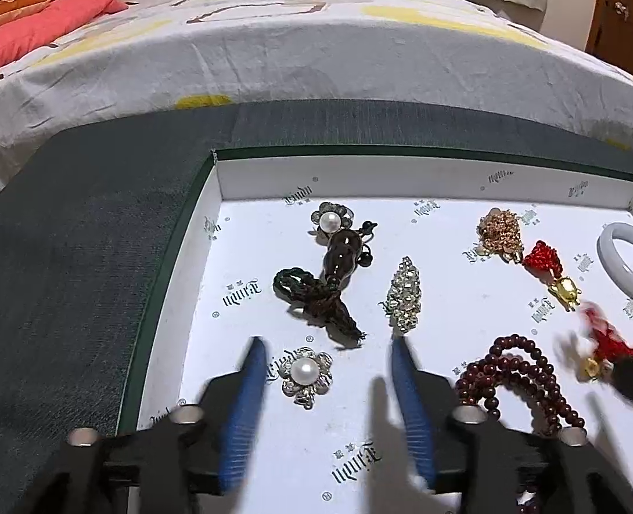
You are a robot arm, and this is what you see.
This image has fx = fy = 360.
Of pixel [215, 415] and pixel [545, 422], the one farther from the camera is pixel [545, 422].
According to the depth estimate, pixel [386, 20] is 339 mm from the camera.
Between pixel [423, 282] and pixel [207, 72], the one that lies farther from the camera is pixel [207, 72].
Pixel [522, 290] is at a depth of 161 mm.
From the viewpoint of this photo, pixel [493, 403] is 118 mm away.
